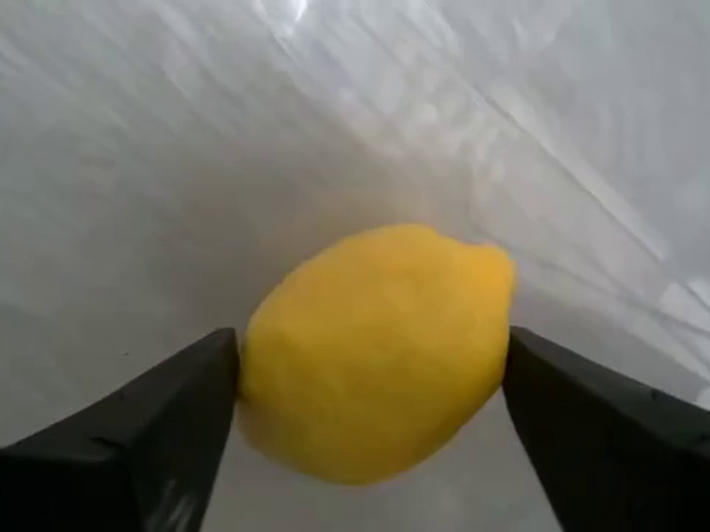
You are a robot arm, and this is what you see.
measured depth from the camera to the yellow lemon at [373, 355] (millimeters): 92
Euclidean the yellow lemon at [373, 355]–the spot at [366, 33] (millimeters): 79
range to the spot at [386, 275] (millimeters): 96
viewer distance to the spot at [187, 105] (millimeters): 118
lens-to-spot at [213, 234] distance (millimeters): 129
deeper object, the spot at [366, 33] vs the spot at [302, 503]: spot at [302, 503]
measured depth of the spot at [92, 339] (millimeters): 133
